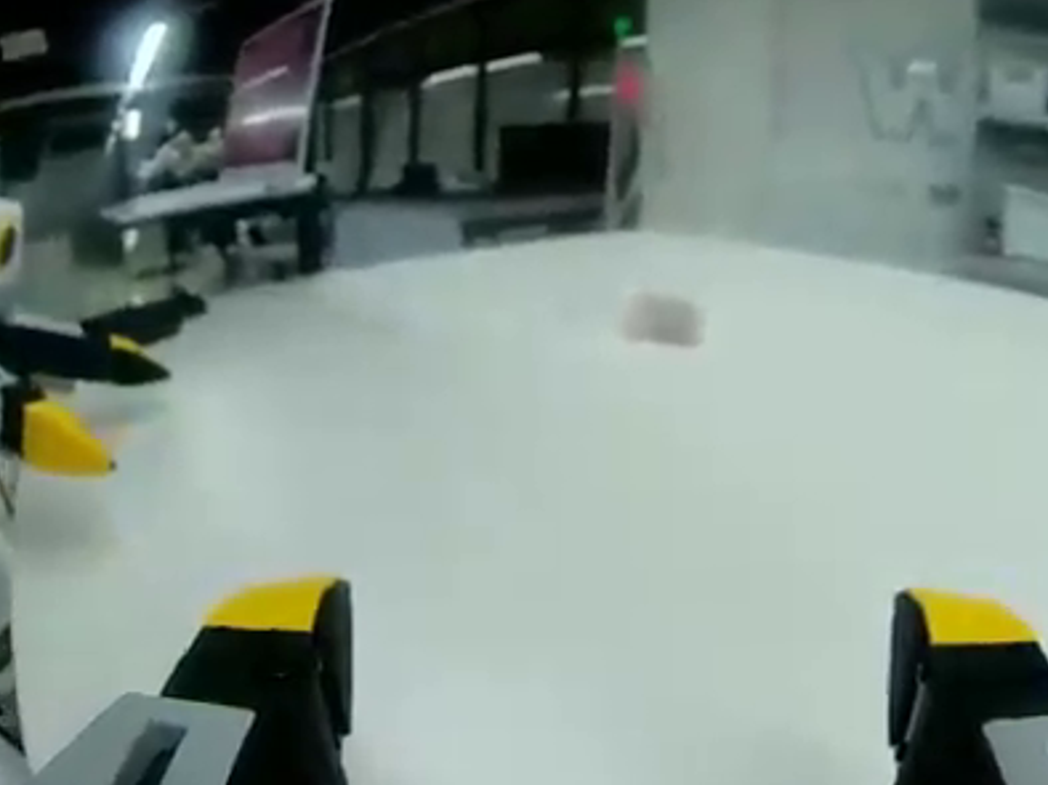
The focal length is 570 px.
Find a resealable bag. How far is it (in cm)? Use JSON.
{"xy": [660, 320], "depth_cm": 47.3}
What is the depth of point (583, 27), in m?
3.38
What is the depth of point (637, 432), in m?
0.31
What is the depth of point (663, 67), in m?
2.71
